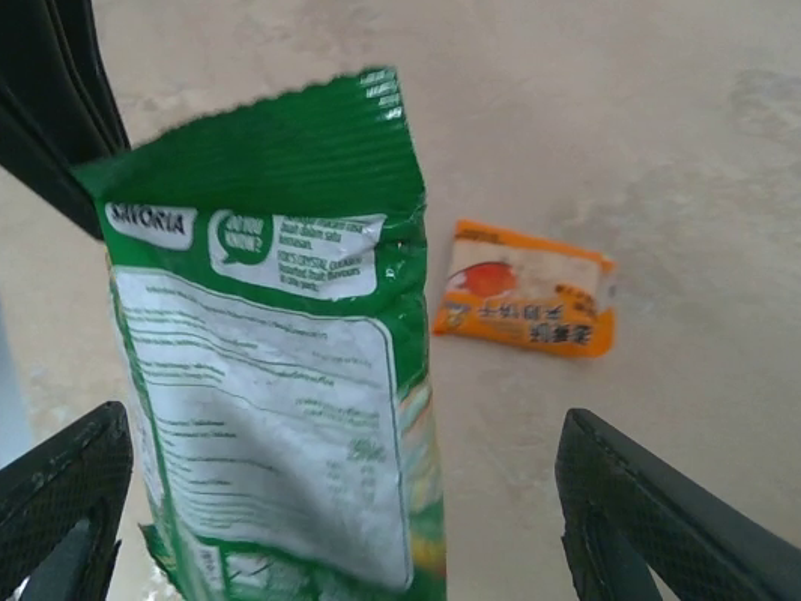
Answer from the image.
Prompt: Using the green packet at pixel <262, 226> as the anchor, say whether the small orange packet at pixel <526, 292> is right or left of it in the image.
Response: right

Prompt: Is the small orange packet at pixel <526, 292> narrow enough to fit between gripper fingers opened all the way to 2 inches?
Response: no

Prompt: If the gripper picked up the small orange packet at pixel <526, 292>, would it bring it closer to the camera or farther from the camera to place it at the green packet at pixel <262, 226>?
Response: closer

